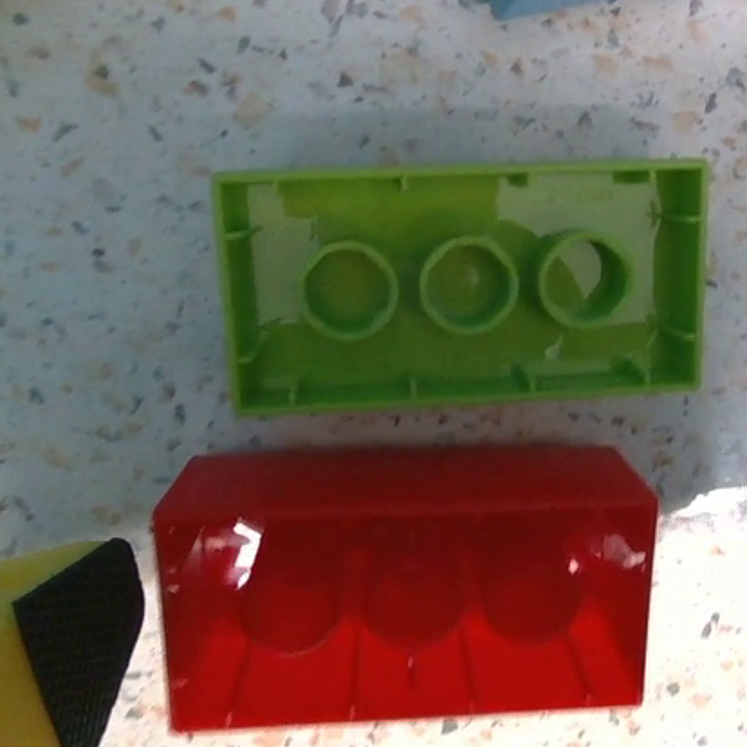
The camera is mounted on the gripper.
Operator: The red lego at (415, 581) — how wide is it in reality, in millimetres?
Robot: 36 mm
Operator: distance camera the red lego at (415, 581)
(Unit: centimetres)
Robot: Approximately 9.2 cm.
